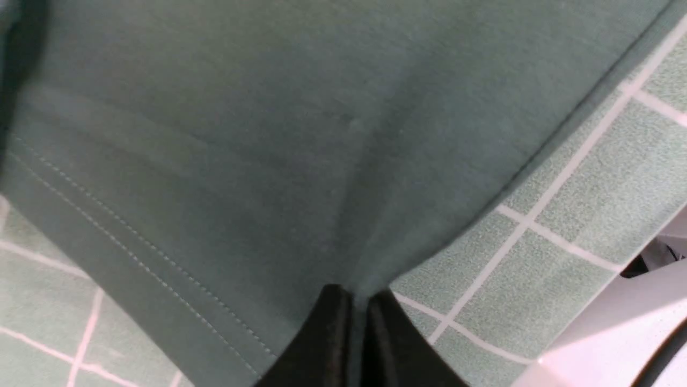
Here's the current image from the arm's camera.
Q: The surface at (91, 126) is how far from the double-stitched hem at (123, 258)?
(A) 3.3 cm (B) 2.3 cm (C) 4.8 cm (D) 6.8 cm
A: C
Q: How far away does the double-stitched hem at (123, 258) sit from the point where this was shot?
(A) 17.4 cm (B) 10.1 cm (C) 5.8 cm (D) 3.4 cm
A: A
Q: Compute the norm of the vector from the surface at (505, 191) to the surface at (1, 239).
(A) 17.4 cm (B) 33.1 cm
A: A
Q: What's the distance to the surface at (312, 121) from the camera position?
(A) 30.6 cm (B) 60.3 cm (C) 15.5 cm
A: C
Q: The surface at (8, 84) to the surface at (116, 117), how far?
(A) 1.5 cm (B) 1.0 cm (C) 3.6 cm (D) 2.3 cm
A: C
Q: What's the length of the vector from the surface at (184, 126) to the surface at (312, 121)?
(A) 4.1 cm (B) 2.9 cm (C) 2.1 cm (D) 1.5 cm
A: A
